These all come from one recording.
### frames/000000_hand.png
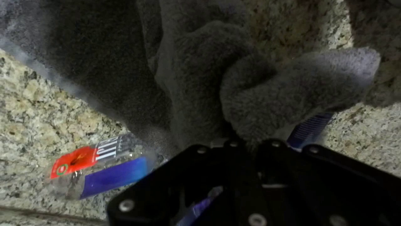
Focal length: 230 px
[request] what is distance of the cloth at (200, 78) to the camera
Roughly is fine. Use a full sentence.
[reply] Relative to the camera, the cloth at (200, 78) sits at a depth of 0.15 m.
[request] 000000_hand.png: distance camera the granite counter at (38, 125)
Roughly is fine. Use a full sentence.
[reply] The granite counter at (38, 125) lies at roughly 0.32 m from the camera.
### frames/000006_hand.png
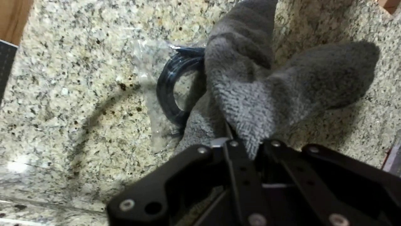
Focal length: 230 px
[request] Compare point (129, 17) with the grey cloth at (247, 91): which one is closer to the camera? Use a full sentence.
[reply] When point (129, 17) and the grey cloth at (247, 91) are compared by distance to the camera, the closer is the grey cloth at (247, 91).
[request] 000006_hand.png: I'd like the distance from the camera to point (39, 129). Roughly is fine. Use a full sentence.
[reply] The z-distance from the camera to point (39, 129) is 0.32 m.
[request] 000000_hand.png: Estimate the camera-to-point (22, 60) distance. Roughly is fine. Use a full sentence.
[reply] Relative to the camera, point (22, 60) sits at a depth of 0.26 m.
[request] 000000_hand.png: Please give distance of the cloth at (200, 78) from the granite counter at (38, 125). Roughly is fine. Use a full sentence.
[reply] The cloth at (200, 78) and the granite counter at (38, 125) sit about 0.29 m from each other.
